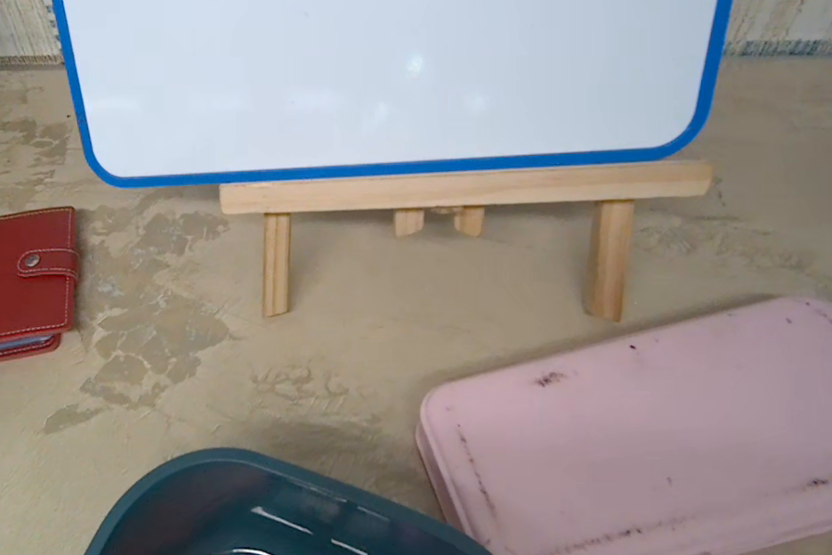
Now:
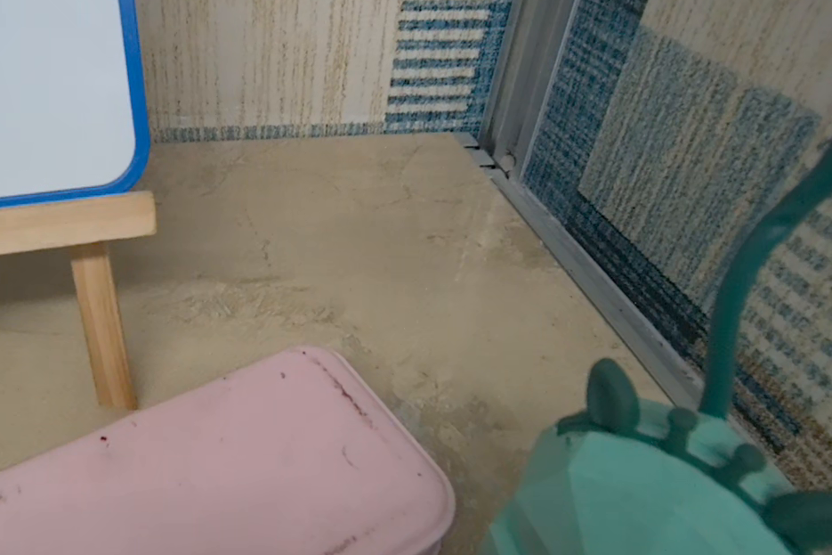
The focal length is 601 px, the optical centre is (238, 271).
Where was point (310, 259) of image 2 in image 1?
[769, 202]
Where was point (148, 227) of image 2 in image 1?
[701, 190]
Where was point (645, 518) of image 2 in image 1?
out of view
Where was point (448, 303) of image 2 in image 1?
out of view
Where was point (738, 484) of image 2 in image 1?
out of view
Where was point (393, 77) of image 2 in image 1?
out of view
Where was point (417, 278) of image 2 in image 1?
out of view
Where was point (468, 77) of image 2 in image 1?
out of view
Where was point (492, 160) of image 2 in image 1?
out of view
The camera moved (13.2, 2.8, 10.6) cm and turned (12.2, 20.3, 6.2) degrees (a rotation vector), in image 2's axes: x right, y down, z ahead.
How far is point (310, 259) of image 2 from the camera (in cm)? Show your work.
Match in image 1: (769, 202)
Lens distortion: small
Without the rotation = (769, 202) rotated by (-12.2, -20.3, -6.2) degrees = (466, 297)
Parallax in x = 466 - 310 = 156 px
Pixels from centre = 466 - 238 = 228 px
Depth = (focal length * move right - pixels from centre * move ahead) / parallax = (601 * 13.2 - 228 * 10.6) / 156 = (7933.2 - 2416.8) / 156 = 5516.4 / 156 = 35.4 cm
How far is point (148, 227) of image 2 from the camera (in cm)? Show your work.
Match in image 1: (701, 190)
Lens distortion: small
Without the rotation = (701, 190) rotated by (-12.2, -20.3, -6.2) degrees = (420, 292)
Parallax in x = 420 - 148 = 272 px
Pixels from centre = 420 - 238 = 182 px
Depth = (focal length * move right - pixels from centre * move ahead) / parallax = (601 * 13.2 - 182 * 10.6) / 272 = (7933.2 - 1929.2) / 272 = 6004 / 272 = 22.1 cm
